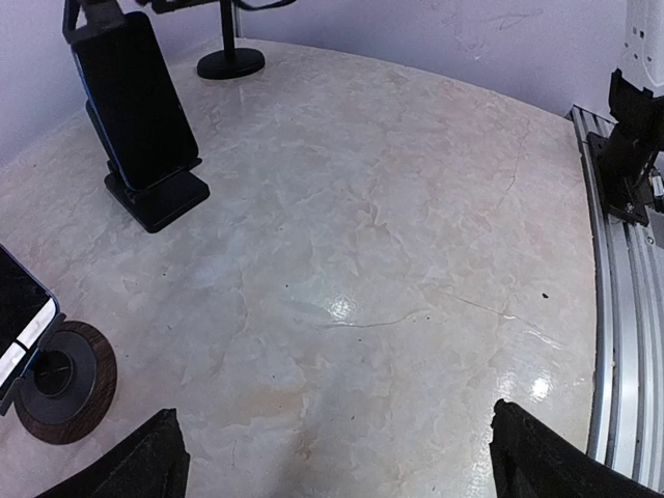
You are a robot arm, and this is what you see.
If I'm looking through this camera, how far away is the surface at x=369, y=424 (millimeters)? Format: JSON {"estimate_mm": 199}
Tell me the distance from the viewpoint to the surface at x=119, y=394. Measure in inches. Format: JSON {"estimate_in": 7.8}
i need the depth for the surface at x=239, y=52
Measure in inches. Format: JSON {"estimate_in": 21.6}
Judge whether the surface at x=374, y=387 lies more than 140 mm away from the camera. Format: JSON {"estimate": true}
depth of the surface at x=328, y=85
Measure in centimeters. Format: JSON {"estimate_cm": 48.9}
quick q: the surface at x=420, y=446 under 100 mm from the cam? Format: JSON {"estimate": false}
